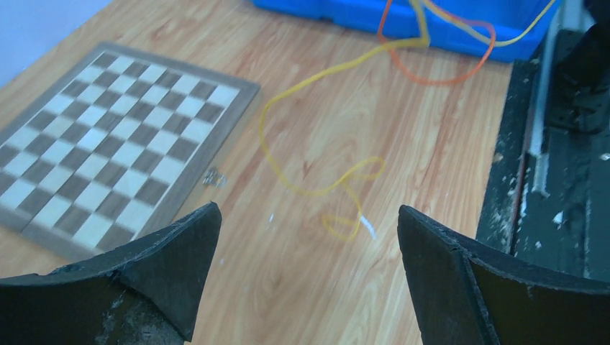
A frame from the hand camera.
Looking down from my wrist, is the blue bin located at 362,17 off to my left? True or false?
false

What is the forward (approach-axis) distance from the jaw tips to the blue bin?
404 mm in the pointing direction.

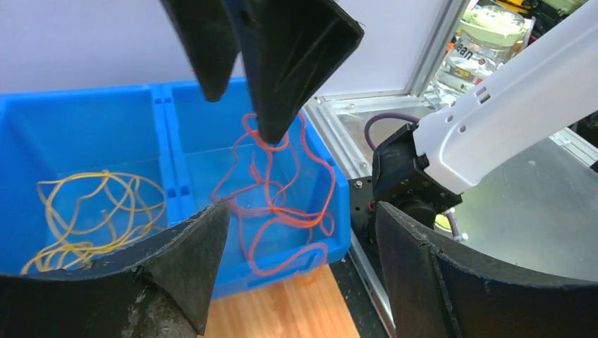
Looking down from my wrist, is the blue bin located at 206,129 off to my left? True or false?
true

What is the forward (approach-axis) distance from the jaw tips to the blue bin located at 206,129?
226 mm in the pointing direction.

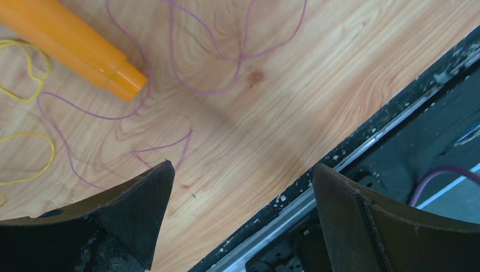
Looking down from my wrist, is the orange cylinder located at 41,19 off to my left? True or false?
true

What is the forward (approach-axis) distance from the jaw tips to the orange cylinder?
67 mm in the pointing direction.

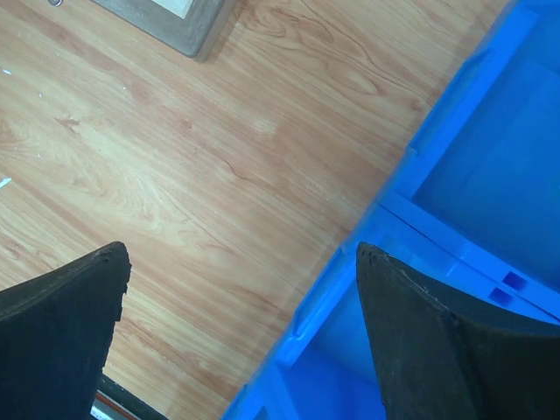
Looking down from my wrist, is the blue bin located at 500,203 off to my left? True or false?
false

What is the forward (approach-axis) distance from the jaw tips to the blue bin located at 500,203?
104 mm in the pointing direction.

